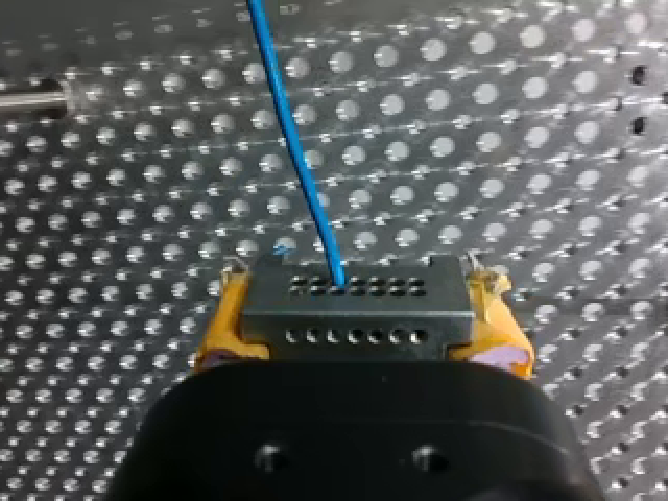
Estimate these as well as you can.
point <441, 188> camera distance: 11.0 inches
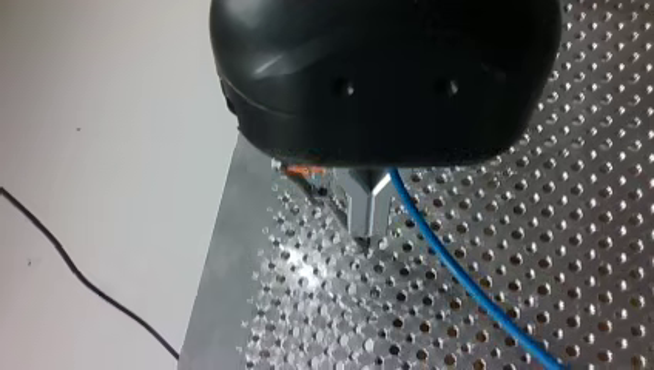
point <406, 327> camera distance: 13.9 inches
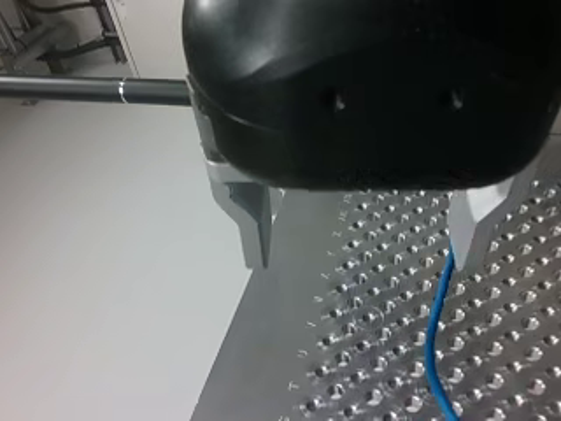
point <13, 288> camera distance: 54.1 inches
